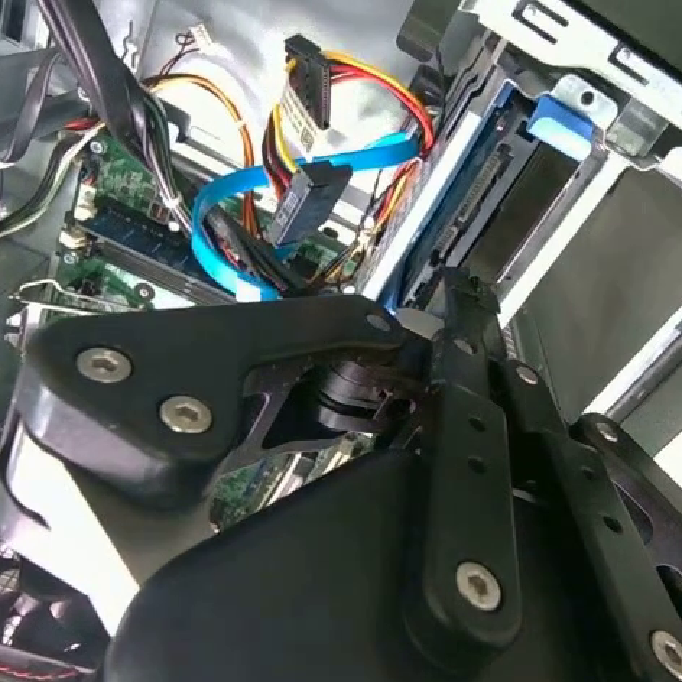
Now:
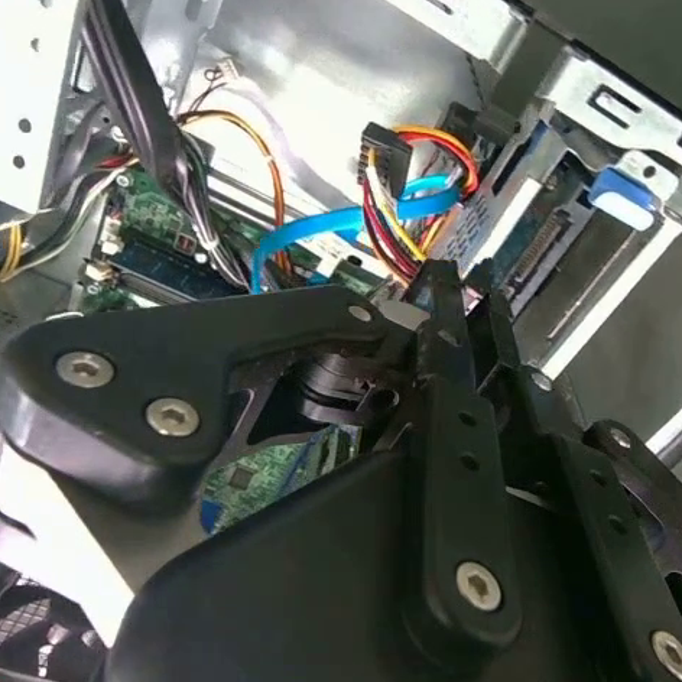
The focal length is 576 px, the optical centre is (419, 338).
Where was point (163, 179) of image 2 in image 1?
[120, 132]
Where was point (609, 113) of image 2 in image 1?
[535, 27]
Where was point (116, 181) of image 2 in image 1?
[89, 147]
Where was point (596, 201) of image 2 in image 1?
[535, 132]
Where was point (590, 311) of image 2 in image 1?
[537, 254]
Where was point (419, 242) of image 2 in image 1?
[385, 202]
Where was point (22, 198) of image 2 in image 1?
out of view
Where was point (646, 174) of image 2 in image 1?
[584, 101]
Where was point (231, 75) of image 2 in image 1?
[204, 41]
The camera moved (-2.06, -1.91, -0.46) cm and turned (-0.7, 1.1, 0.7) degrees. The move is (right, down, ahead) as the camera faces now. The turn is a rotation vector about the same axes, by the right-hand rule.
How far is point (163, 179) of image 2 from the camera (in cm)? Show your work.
Same point in image 1: (120, 132)
Lens distortion: small
Without the rotation = (120, 132) rotated by (0.7, -1.1, -0.7) degrees = (102, 126)
Parallax in x = 102 - 163 = -61 px
Pixels from centre = 102 - 419 = -317 px
Depth = (focal length * move right - pixels from centre * move ahead) / parallax = (576 * (-2.06) - (-317) * (-0.46)) / (-61) = (-1186.56 - 145.82) / (-61) = -1332.38 / (-61) = 21.8 cm
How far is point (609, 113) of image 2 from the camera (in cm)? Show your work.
Same point in image 1: (535, 27)
Lens distortion: small
Without the rotation = (535, 27) rotated by (0.7, -1.1, -0.7) degrees = (520, 18)
Parallax in y = 18 - 113 = -95 px
Pixels from centre = 18 - 338 = -320 px
Depth = (focal length * move down - pixels from centre * move ahead) / parallax = (576 * (-1.91) - (-320) * (-0.46)) / (-95) = (-1100.16 - 147.2) / (-95) = -1247.36 / (-95) = 13.1 cm
